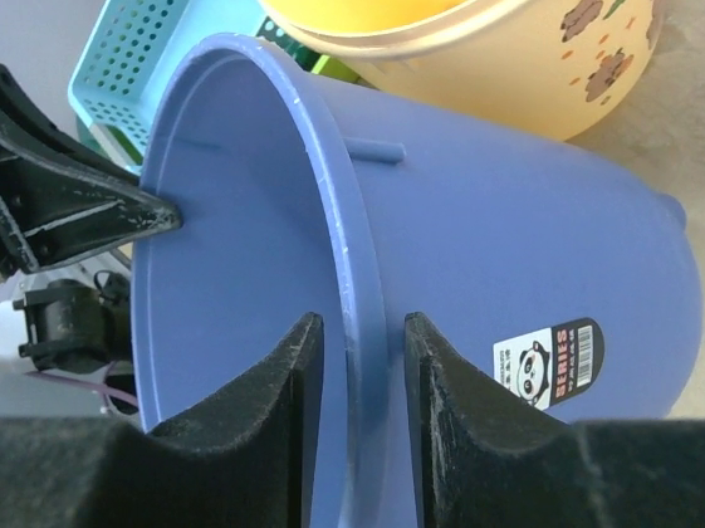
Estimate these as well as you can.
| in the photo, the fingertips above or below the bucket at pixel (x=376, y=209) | Below. |
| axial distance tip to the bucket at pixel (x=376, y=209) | 3.0 cm. |
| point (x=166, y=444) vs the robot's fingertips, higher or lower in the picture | Lower. |
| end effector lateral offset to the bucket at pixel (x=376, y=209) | Right 0.4 cm. |
